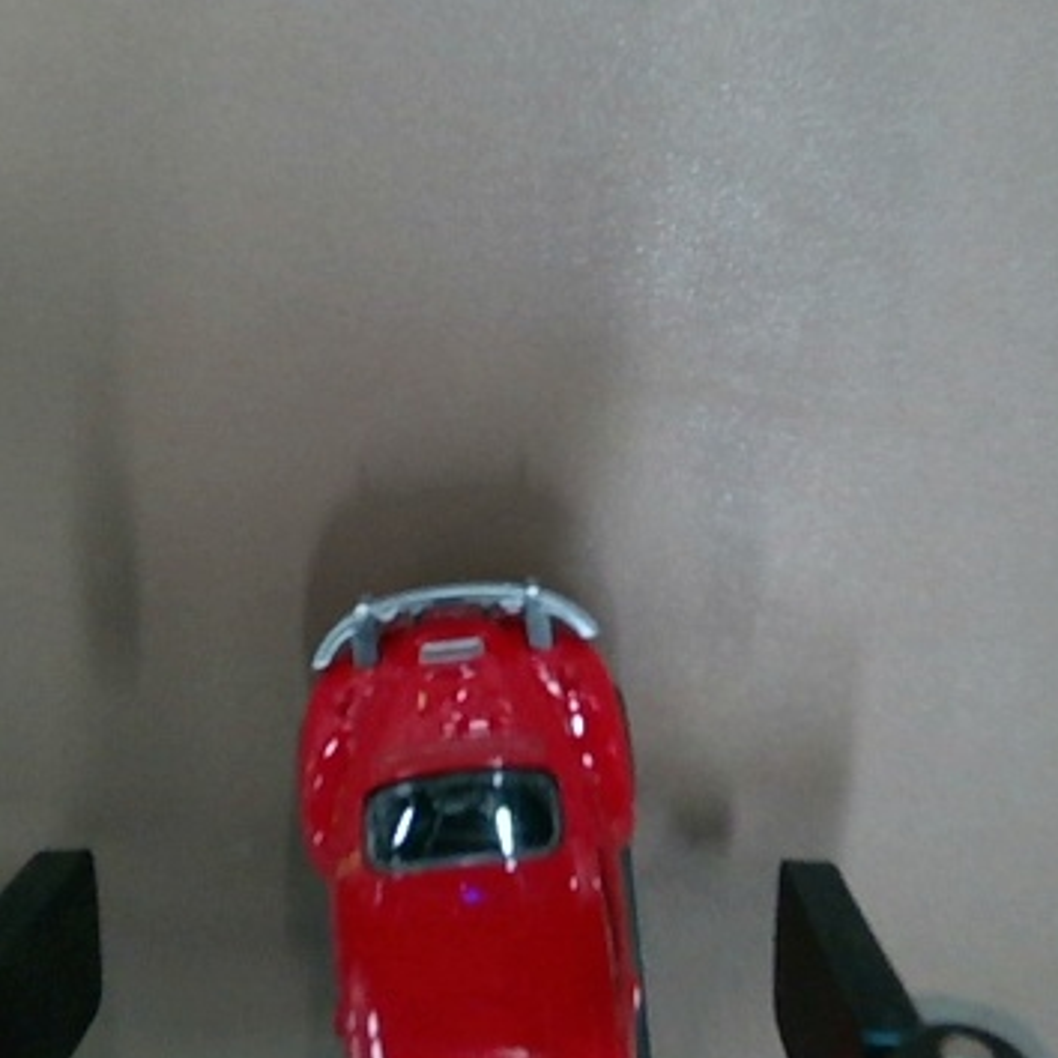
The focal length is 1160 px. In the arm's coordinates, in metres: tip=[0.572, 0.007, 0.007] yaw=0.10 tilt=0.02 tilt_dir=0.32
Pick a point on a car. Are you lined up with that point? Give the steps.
Car: at (470, 925)
Where the gripper would land: (448, 888)
Error right in the image ≈ 0.004 m
Error up in the image ≈ 0.009 m (measured in the arm's xy plane; from this camera angle, the point appears below the landing spot)
Image right, in the arm's axes = (cos(yaw), sin(yaw)) = (cos(0.10), sin(0.10)) = (0.995, 0.100)
Image up, in the arm's axes = (-sin(yaw), cos(yaw)) = (-0.100, 0.995)
Move = error right · image right + error up · image up = 0.004 · (0.995, 0.100) + 0.009 · (-0.100, 0.995) = (0.003, 0.009) m
Target = tip + move = (0.572, 0.007) + (0.003, 0.009) = (0.575, 0.016) m
Distance to move = √(0.003² + 0.009²) = 0.009 m
Lined up (within 0.02 m)? 0.009 < 0.02, so yes
